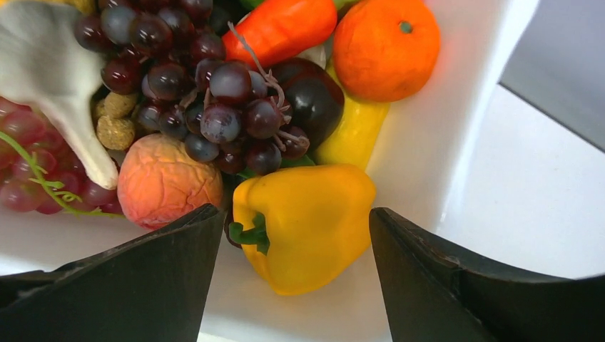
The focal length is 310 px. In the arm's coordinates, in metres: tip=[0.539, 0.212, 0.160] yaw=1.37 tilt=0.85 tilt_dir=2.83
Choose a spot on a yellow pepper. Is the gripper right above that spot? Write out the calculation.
Yellow pepper: at (299, 227)
Going straight down, the gripper lands at: (292, 204)
Gap right in the image ≈ 0.004 m
Gap up in the image ≈ -0.013 m
Image right, in the arm's axes = (cos(yaw), sin(yaw)) = (cos(1.37), sin(1.37)) = (0.199, 0.980)
Image up, in the arm's axes = (-sin(yaw), cos(yaw)) = (-0.980, 0.199)
Move = gap right × image right + gap up × image up = 0.004 × (0.199, 0.980) + (-0.013) × (-0.980, 0.199) = (0.014, 0.001) m
Target = tip + move = (0.539, 0.212) + (0.014, 0.001) = (0.553, 0.213) m
Distance to move = √(0.014² + 0.001²) = 0.014 m
Lined up (within 0.02 m)? 0.014 < 0.02, so yes
